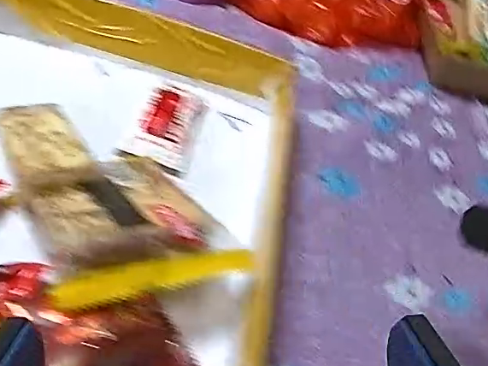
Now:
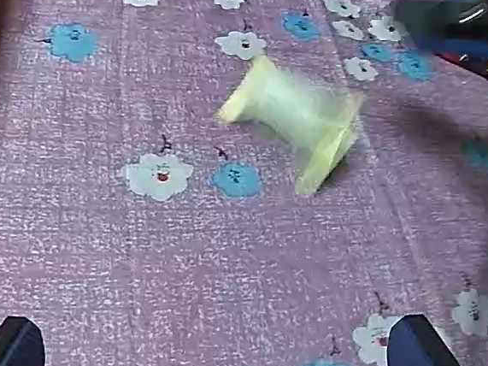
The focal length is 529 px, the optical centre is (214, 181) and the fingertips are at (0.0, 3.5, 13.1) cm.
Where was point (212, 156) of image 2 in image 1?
[442, 283]
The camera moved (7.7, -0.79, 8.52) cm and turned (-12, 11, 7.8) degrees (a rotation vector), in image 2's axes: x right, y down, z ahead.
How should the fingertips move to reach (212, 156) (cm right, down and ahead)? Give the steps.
Match in image 1: (442, 283)
Lens distortion: too large to triangulate
Depth by eye ~ 21.7 cm
Right of the camera = (x - centre x) * depth / focal length = (212 - 214) * 21.7 / 529 = -0.1 cm
Down from the camera = (y - centre y) * depth / focal length = (156 - 181) * 21.7 / 529 = -1.0 cm
Offset = (right, down, depth) - fingertips = (-0.1, -1.0, 21.7) - (0.0, 3.5, 13.1) = (-0.1, -4.5, 8.6) cm
Would the fingertips close on that exact spot? no
